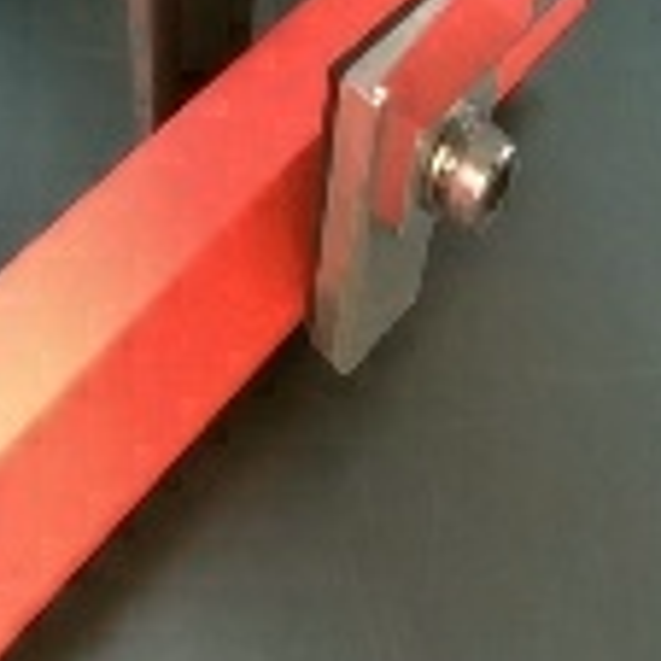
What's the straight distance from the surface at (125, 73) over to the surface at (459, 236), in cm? roughly 7.2 cm
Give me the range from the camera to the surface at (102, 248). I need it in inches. roughly 5.0 in
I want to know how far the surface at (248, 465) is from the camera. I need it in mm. roughly 146 mm
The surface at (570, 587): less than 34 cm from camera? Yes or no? yes
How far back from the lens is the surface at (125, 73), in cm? roughly 18.7 cm
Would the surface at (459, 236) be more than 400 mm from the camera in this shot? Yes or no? no
